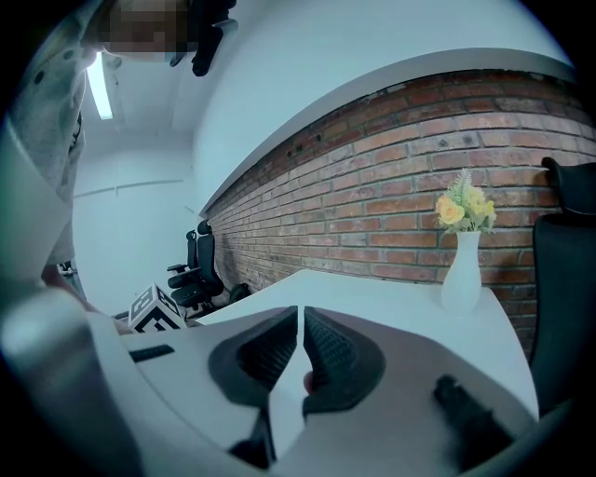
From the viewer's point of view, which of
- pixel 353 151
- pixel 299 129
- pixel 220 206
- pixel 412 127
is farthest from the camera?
pixel 220 206

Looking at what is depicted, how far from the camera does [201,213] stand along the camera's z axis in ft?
7.09

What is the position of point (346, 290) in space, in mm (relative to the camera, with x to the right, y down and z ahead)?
(174, 187, 483)

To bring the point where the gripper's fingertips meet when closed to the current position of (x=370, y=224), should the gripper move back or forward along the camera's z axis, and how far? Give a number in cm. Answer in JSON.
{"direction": "forward", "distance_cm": 38.2}

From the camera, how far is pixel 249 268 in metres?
1.33

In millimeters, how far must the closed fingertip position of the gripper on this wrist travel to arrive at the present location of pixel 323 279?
533

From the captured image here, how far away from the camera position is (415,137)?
1.023 ft

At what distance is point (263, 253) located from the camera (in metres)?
1.07

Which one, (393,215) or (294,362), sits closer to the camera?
(294,362)

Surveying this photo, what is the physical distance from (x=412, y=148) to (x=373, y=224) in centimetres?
29.3

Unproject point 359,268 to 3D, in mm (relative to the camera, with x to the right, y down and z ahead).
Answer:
(250, 122, 548)

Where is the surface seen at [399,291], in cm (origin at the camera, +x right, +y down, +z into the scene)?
(33.5, 17.3, 39.5)

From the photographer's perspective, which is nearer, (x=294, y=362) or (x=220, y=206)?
(x=294, y=362)

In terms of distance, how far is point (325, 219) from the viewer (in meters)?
0.62

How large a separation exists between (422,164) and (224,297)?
2756 millimetres

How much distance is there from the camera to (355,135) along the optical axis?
1.463 ft

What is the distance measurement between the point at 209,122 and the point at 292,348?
2.10m

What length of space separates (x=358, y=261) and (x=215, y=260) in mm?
2626

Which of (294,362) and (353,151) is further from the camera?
(353,151)

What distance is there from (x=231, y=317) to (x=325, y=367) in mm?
453

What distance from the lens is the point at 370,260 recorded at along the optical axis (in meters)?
0.51

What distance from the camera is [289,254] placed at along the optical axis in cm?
85.1

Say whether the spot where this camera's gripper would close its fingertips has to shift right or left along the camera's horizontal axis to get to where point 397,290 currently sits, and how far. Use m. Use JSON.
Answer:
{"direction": "right", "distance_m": 0.336}

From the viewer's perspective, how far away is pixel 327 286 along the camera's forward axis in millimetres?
537

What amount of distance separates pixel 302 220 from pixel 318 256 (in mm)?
203

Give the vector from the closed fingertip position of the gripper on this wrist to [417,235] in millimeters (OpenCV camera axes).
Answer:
(393, -66, 274)

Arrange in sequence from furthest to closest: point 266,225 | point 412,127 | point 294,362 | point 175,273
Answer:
1. point 175,273
2. point 266,225
3. point 412,127
4. point 294,362
